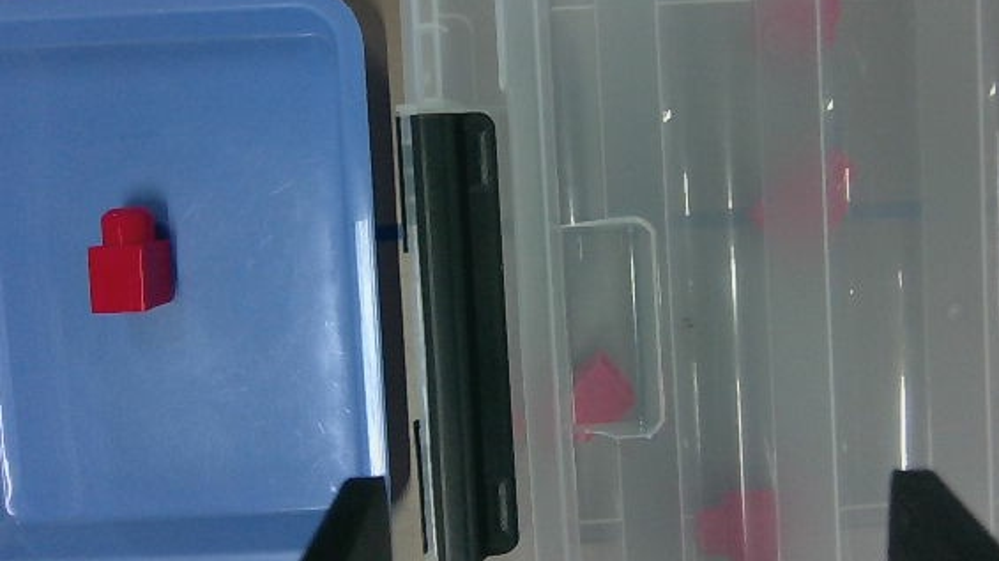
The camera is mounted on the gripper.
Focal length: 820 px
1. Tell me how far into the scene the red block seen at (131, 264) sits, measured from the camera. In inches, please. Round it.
18 inches.
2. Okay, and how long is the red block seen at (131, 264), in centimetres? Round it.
It's 6 centimetres long.
